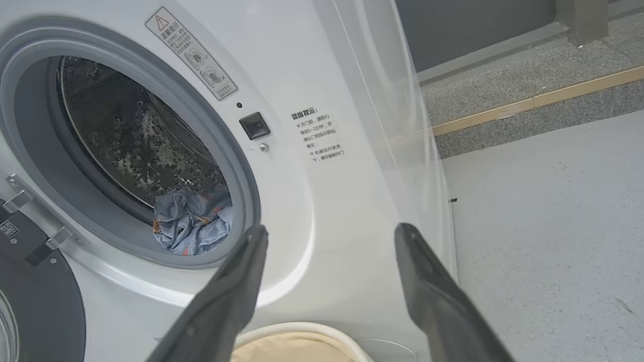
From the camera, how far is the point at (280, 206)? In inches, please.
Roughly 14.7 in.
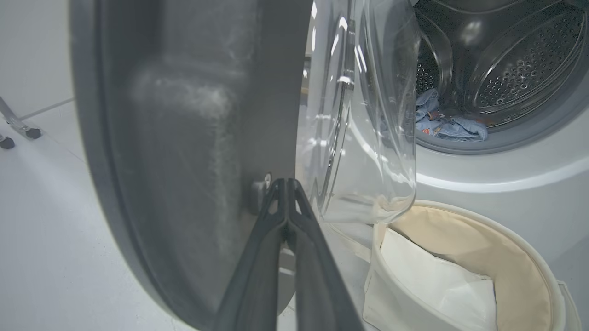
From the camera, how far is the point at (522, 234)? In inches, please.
Roughly 18.6 in.
